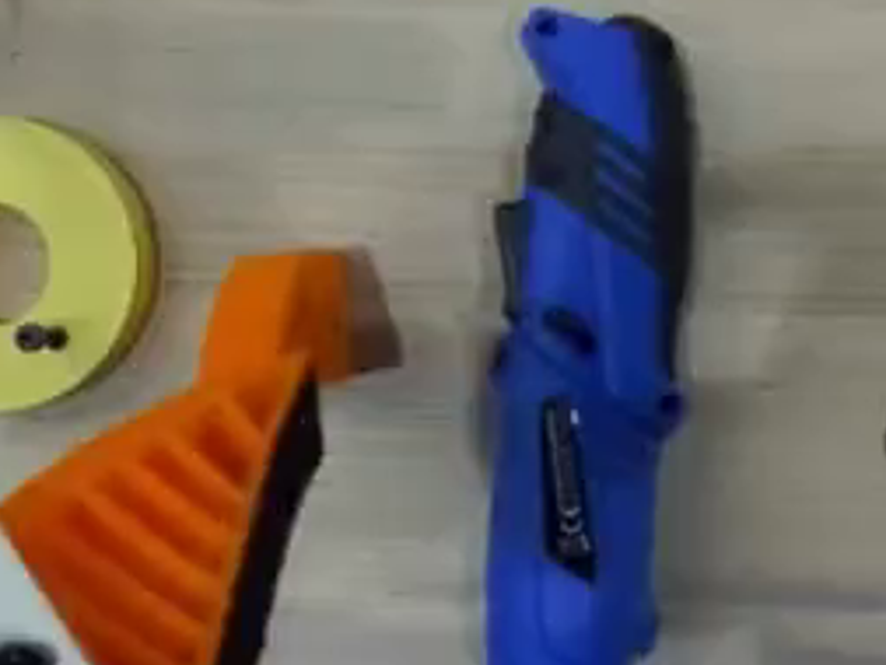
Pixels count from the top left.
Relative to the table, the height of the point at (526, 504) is 4.0cm.
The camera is 38.6cm above the table.
